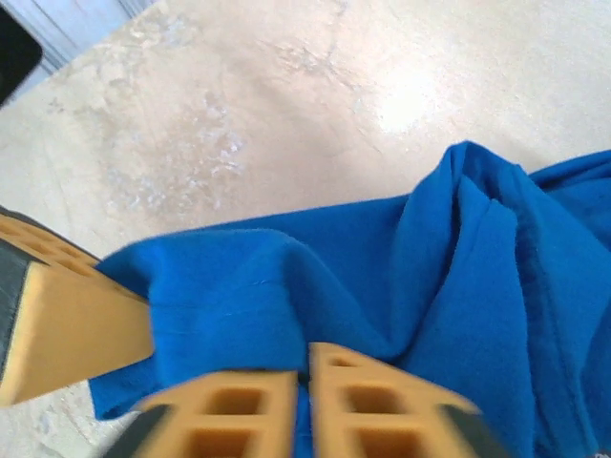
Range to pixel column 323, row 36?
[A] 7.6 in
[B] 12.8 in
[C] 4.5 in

[B] 12.8 in

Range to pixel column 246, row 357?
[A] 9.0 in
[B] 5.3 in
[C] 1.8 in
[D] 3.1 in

[D] 3.1 in

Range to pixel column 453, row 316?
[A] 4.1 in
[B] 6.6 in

[B] 6.6 in

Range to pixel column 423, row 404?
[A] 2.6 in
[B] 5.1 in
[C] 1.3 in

[A] 2.6 in

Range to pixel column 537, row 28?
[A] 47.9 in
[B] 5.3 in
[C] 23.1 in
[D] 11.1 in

[D] 11.1 in

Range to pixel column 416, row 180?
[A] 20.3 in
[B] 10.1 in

[B] 10.1 in

